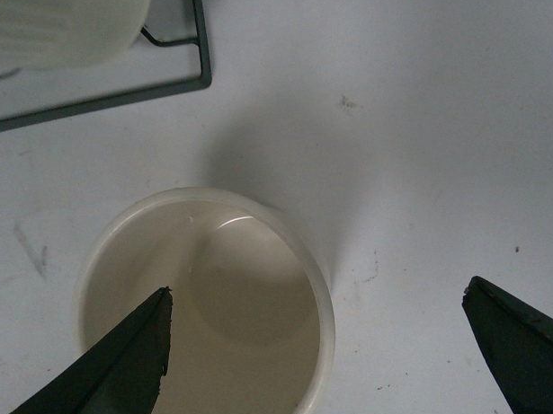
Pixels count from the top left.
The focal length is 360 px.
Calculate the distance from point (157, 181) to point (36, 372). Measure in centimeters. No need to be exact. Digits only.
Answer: 15
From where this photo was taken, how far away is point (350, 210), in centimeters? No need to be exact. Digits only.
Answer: 20
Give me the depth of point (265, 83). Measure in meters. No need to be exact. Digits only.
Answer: 0.21
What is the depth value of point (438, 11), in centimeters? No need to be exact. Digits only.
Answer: 19
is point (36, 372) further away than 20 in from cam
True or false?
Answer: False.
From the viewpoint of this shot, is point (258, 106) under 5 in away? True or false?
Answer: False.
